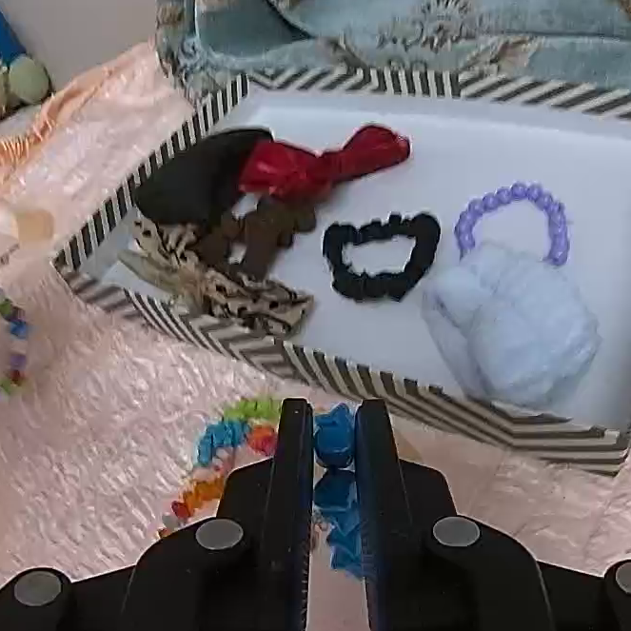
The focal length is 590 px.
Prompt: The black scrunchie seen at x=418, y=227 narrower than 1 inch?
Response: Nope

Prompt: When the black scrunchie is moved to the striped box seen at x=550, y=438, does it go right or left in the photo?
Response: Right

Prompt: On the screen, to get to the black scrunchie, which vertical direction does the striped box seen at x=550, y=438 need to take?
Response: Up

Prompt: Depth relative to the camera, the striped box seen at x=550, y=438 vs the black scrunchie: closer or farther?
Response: Closer

